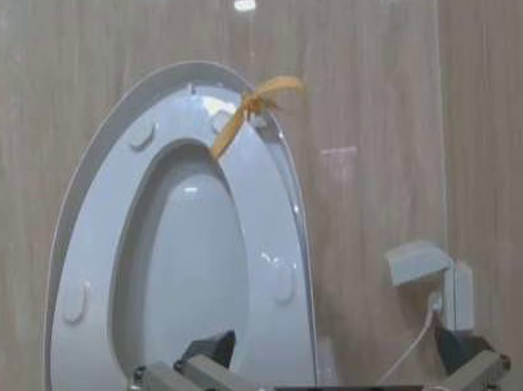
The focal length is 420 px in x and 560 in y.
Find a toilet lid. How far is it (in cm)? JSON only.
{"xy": [180, 246], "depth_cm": 67.0}
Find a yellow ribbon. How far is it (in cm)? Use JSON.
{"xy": [258, 99], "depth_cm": 65.1}
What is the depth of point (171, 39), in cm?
94.4
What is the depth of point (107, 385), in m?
0.589
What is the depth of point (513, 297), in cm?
65.1
